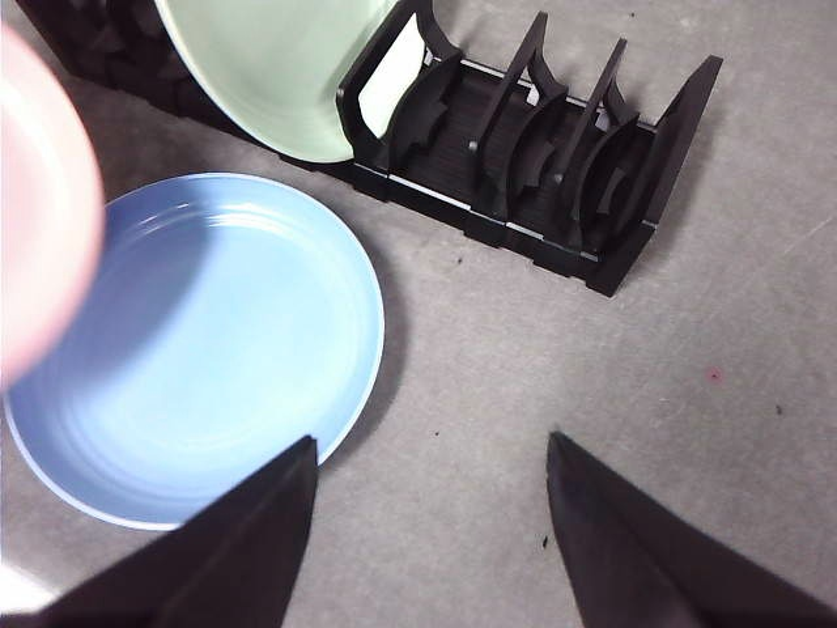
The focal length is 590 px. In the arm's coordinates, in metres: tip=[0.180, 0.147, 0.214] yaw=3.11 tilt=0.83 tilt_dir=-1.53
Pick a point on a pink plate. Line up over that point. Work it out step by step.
Pink plate: pixel (54, 212)
Where the gripper would land: (457, 541)
Gap right in the image ≈ -0.195 m
Gap up in the image ≈ 0.142 m
Image right, in the arm's axes = (cos(yaw), sin(yaw)) = (cos(3.11), sin(3.11)) = (-1.000, 0.032)
Image up, in the arm's axes = (-sin(yaw), cos(yaw)) = (-0.032, -1.000)
Move = gap right × image right + gap up × image up = -0.195 × (-1.000, 0.032) + 0.142 × (-0.032, -1.000) = (0.190, -0.148) m
Goal = tip + move = (0.180, 0.147) + (0.190, -0.148) = (0.370, -0.001) m
Distance to move = √(0.190² + (-0.148)²) = 0.241 m
Lined up to begin with (within 0.02 m)? 0.241 ≥ 0.02, so no
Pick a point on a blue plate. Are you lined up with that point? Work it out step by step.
Blue plate: pixel (225, 339)
Where the gripper would land: (457, 541)
Gap right in the image ≈ -0.130 m
Gap up in the image ≈ 0.105 m
Image right, in the arm's axes = (cos(yaw), sin(yaw)) = (cos(3.11), sin(3.11)) = (-1.000, 0.032)
Image up, in the arm's axes = (-sin(yaw), cos(yaw)) = (-0.032, -1.000)
Move = gap right × image right + gap up × image up = -0.130 × (-1.000, 0.032) + 0.105 × (-0.032, -1.000) = (0.127, -0.109) m
Goal = tip + move = (0.180, 0.147) + (0.127, -0.109) = (0.307, 0.038) m
Distance to move = √(0.127² + (-0.109)²) = 0.167 m
Lined up (within 0.02 m)? 0.167 ≥ 0.02, so no
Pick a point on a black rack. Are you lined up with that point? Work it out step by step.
Black rack: pixel (451, 157)
Where the gripper would land: (457, 541)
Gap right in the image ≈ -0.001 m
Gap up in the image ≈ 0.229 m
Image right, in the arm's axes = (cos(yaw), sin(yaw)) = (cos(3.11), sin(3.11)) = (-1.000, 0.032)
Image up, in the arm's axes = (-sin(yaw), cos(yaw)) = (-0.032, -1.000)
Move = gap right × image right + gap up × image up = -0.001 × (-1.000, 0.032) + 0.229 × (-0.032, -1.000) = (-0.006, -0.229) m
Goal = tip + move = (0.180, 0.147) + (-0.006, -0.229) = (0.174, -0.082) m
Distance to move = √((-0.006)² + (-0.229)²) = 0.229 m
Lined up (within 0.02 m)? 0.229 ≥ 0.02, so no
